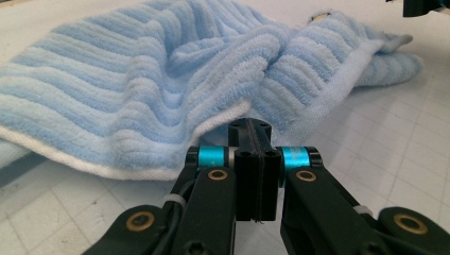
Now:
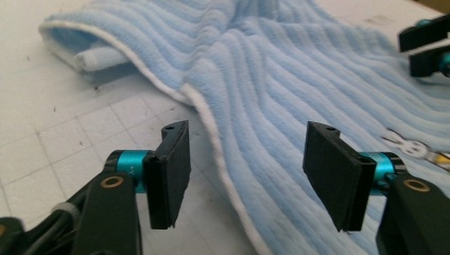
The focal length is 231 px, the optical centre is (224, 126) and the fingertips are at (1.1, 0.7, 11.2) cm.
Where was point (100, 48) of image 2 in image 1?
out of view
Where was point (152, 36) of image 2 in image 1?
[64, 109]
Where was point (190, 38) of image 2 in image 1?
[118, 94]
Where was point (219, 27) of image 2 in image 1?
[148, 75]
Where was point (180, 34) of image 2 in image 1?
[106, 91]
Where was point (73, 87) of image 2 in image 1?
out of view
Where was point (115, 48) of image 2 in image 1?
[8, 141]
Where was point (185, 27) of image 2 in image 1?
[112, 79]
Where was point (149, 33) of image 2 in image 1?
[59, 106]
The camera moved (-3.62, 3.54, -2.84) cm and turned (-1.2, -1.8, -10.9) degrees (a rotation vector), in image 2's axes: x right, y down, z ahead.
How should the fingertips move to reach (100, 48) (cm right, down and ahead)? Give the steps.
In image 1: out of view, so can't triangulate
Estimated depth ≈ 14.9 cm
Right of the camera = (x - centre x) × depth / focal length = (100 - 224) × 14.9 / 231 = -8.0 cm
Down from the camera = (y - centre y) × depth / focal length = (48 - 126) × 14.9 / 231 = -5.0 cm
From the fingertips = (right, down, depth) - fingertips = (-8.0, -5.0, 14.9) - (1.1, 0.7, 11.2) = (-9.1, -5.7, 3.7) cm
Between the fingers? no
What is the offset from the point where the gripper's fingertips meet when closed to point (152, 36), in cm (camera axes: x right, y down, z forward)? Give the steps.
In image 1: (64, 109)
Lens distortion: small
Without the rotation = (64, 109) rotated by (1.2, 1.8, 10.9) degrees = (80, 76)
Parallax in x = 80 - 152 = -72 px
Pixels from centre = 80 - 224 = -144 px
Depth = (focal length × move right - pixels from centre × move ahead) / parallax = (231 × (-3.62) - (-144) × (-2.84)) / (-72) = (-836.22 - 408.96) / (-72) = -1245.18 / (-72) = 17.3 cm
Right of the camera = (x - centre x) × depth / focal length = (152 - 224) × 17.3 / 231 = -5.4 cm
Down from the camera = (y - centre y) × depth / focal length = (36 - 126) × 17.3 / 231 = -6.7 cm
From the fingertips = (right, down, depth) - fingertips = (-5.4, -6.7, 17.3) - (1.1, 0.7, 11.2) = (-6.5, -7.4, 6.1) cm
Between the fingers? no
